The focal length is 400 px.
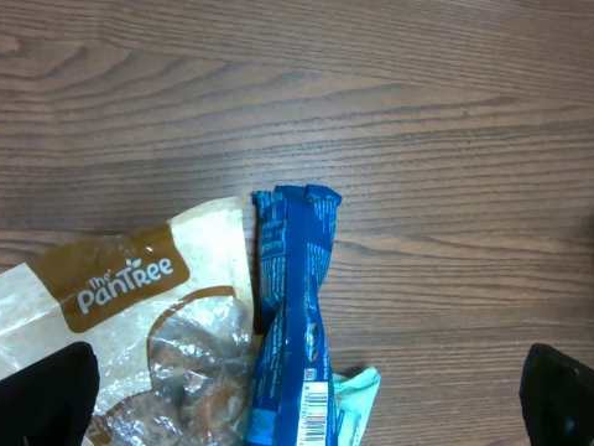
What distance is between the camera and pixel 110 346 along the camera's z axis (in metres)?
0.22

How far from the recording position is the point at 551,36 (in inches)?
13.87

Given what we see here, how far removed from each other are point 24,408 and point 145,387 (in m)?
0.17

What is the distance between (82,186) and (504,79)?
13.33 inches

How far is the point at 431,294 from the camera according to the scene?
310 millimetres

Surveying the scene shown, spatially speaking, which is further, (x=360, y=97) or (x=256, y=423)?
(x=360, y=97)

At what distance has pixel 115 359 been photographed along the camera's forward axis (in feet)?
0.72

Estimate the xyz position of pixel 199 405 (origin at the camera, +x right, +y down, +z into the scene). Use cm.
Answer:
(-5.8, 11.0, 24.2)

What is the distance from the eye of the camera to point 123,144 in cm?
26.6

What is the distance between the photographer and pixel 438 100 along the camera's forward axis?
322 millimetres

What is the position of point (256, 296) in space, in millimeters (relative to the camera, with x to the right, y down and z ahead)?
(-26, 48, 262)

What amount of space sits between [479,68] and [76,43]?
12.04 inches

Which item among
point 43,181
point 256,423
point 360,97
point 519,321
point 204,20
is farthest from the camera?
point 519,321

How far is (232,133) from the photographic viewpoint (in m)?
0.28

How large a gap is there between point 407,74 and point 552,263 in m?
0.20

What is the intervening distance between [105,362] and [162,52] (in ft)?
0.66

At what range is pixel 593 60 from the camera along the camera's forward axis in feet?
1.19

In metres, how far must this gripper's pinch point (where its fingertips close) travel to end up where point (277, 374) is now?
0.14

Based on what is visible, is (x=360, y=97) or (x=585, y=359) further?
(x=585, y=359)

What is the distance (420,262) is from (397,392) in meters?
0.10

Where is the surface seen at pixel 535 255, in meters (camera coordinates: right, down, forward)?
(0.202, 0.028, 0.335)

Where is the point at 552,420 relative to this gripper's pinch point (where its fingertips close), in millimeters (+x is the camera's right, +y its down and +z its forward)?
(49, 4, -18)

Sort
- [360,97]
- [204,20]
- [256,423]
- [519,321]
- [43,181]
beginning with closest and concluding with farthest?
[256,423] < [43,181] < [204,20] < [360,97] < [519,321]

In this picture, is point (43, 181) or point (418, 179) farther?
point (418, 179)

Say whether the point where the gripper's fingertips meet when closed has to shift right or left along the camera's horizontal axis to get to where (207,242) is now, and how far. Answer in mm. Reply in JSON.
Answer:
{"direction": "left", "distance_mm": 55}

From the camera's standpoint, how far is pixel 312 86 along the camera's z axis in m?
0.30

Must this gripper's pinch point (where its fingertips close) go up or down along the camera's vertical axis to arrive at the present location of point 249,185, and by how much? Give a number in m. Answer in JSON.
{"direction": "up", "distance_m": 0.061}
